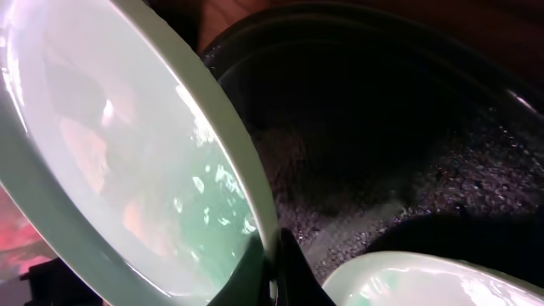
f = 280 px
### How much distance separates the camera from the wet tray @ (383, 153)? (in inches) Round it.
Around 5 in.

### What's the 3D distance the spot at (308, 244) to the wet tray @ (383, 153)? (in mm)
roughly 88 mm

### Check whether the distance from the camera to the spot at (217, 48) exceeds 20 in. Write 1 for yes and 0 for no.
0

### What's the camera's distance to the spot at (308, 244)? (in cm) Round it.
The camera is 19 cm from the spot at (308, 244).

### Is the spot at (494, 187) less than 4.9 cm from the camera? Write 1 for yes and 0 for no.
0

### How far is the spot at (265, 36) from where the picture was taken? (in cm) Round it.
That's 18 cm.

